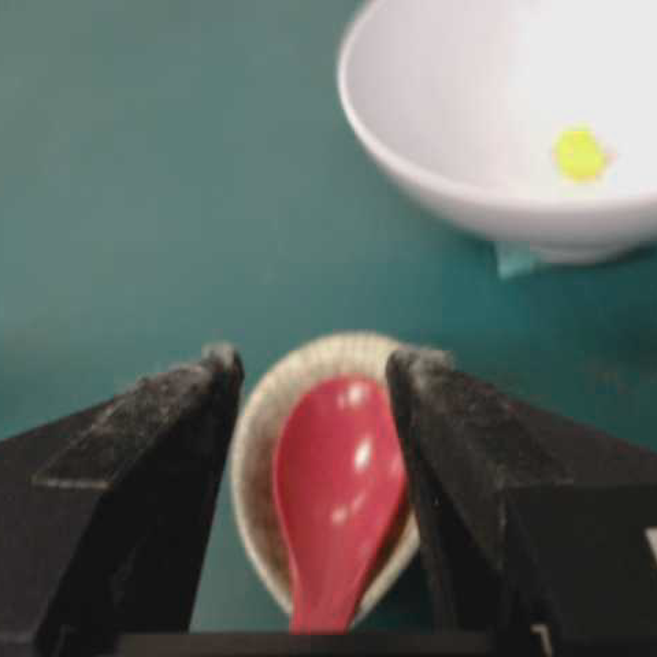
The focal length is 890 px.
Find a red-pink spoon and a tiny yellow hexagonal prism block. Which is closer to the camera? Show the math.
Red-pink spoon: at (338, 481), depth ≈ 24.5 cm
Tiny yellow hexagonal prism block: at (576, 153), depth ≈ 31.0 cm
Compare the depths: 24.5 < 31.0
Closer to the camera: red-pink spoon
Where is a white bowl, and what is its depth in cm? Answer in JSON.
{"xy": [471, 125], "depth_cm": 33.9}
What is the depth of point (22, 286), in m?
0.369
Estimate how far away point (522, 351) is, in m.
0.291
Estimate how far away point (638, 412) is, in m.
0.267
